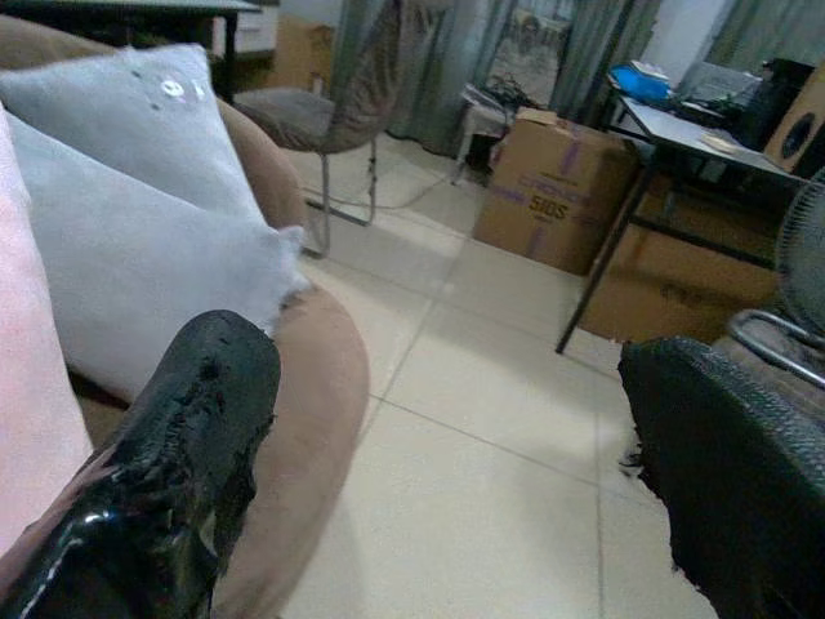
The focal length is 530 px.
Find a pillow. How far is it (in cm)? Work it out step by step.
Location: (138, 261)
Edge pixels: (85, 376), (157, 189)
Size in pixels = sqrt((157 - 85)**2 + (376 - 189)**2) = 200 px
Physical size ~ 21.9 cm
Depth = focal length * physical size / size in pixels = 530 * 21.9 / 200 = 58.0 cm
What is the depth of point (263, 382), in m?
0.093
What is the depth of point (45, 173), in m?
0.569
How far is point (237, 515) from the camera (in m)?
0.077
